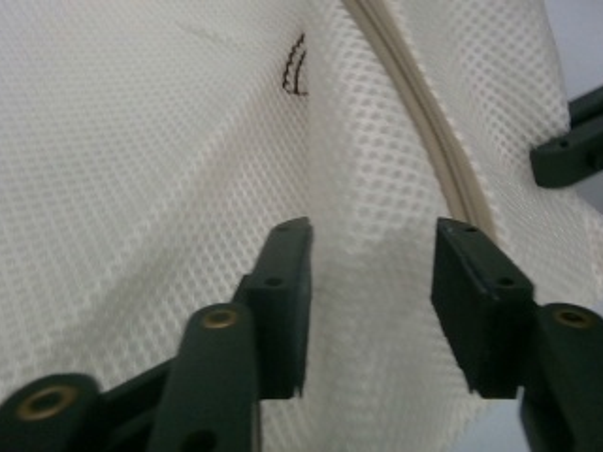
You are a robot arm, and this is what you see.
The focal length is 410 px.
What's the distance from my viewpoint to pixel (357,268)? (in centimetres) 11.1
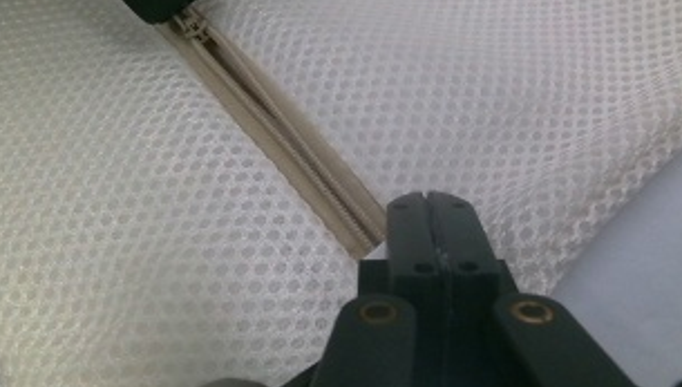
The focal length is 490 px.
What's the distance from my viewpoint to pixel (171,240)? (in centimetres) 10.4
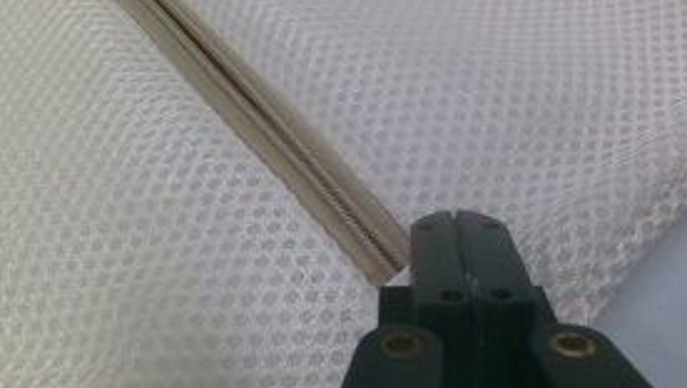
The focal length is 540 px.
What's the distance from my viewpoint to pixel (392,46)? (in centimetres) 15.4
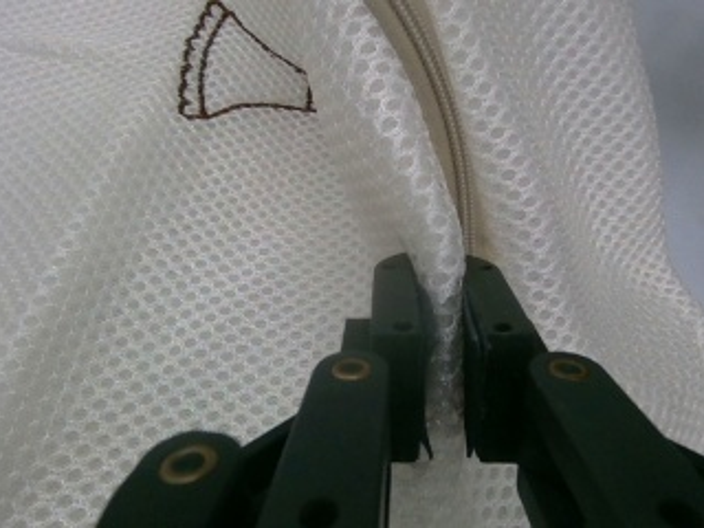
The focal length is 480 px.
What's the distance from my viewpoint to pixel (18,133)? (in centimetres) 17.1
